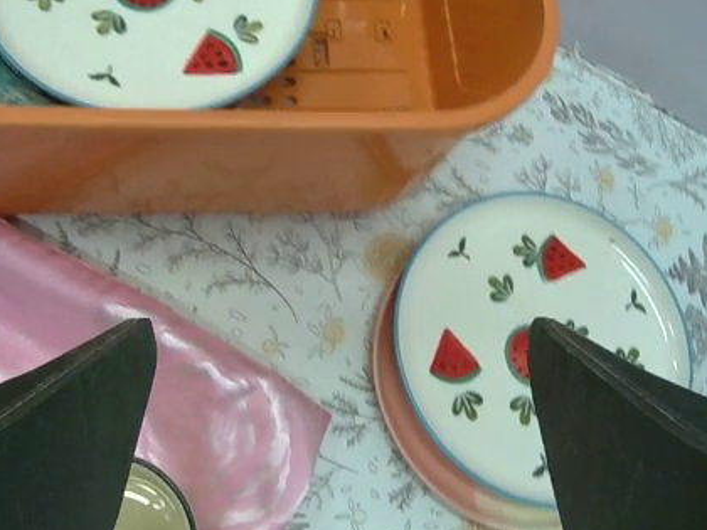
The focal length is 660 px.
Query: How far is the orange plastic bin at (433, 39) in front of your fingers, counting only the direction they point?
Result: 33.6 cm.
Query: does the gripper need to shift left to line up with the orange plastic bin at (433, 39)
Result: No.
